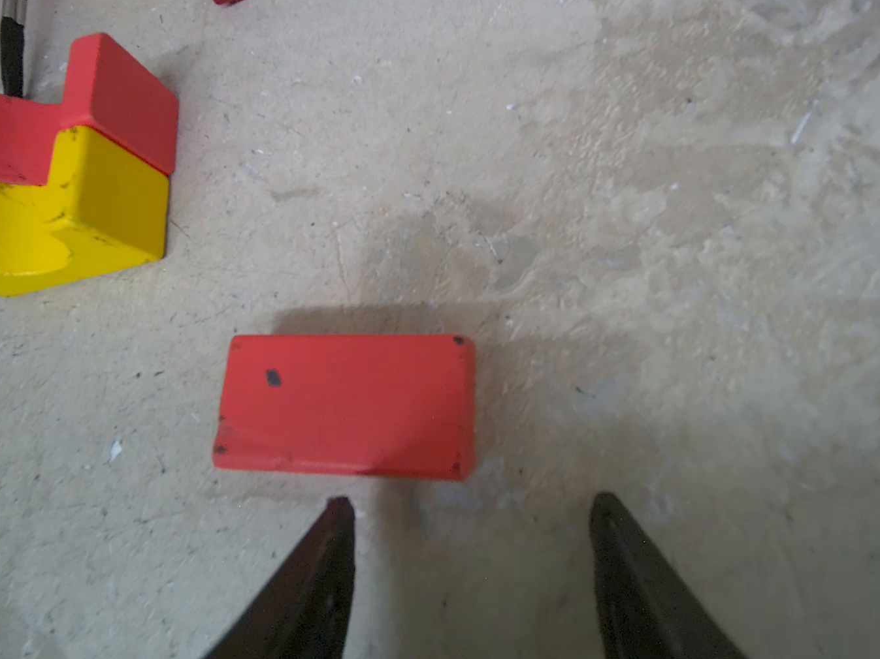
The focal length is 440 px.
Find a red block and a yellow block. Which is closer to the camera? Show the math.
Red block: at (343, 406), depth ≈ 10.1 cm
Yellow block: at (4, 239), depth ≈ 13.0 cm
Compare the depths: 10.1 < 13.0
Answer: red block
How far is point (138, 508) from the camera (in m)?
0.12
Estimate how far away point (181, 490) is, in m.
0.12
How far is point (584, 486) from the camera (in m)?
0.10
